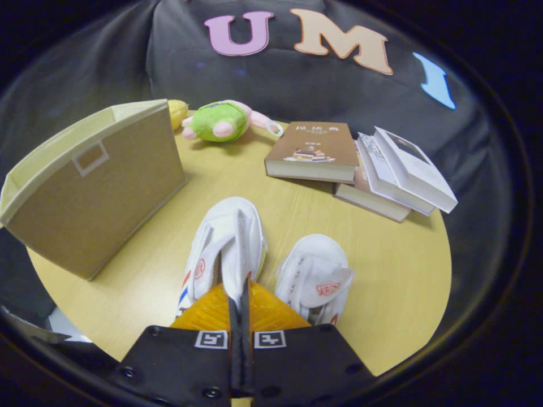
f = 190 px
Question: Compute the depth of the brown book @ (313, 150) in camera coordinates. Round it. Say it as you would aloud.
Answer: Thirty-four centimetres.

Question: Compute the depth of the tan fabric storage box @ (101, 186) in camera coordinates. Round it. Say it as you would aloud.
Answer: Fourteen centimetres.

Question: Compute the depth of the point at (136, 169) in camera coordinates. Round it. Say it as you would aloud.
Answer: Nineteen centimetres.

Question: Compute the depth of the point at (294, 174) in camera coordinates. Round it. Say it as you would aloud.
Answer: Thirty-three centimetres.

Question: Compute the depth of the point at (357, 291) in camera coordinates. Round it. Say it as you would aloud.
Answer: Twenty-one centimetres.

Question: Compute the depth of the point at (363, 229) in camera coordinates. Round it. Say it as you would aloud.
Answer: Twenty-nine centimetres.

Question: Judging from the image, how far is the tan fabric storage box @ (101, 186) from the point at (136, 169)? Round it. Say it as you would aloud.
Answer: Six centimetres.

Question: What depth would a depth sensor at the camera report for the point at (192, 341)? Round it. Say it as you would aloud.
Answer: Five centimetres.

